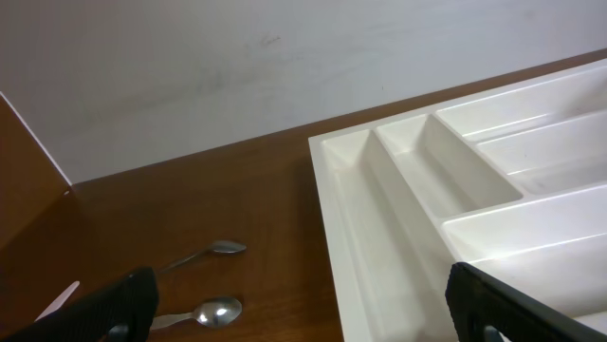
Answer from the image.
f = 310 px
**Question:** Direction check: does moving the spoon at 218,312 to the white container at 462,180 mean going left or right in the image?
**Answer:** right

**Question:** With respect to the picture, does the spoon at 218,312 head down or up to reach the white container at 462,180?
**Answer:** up

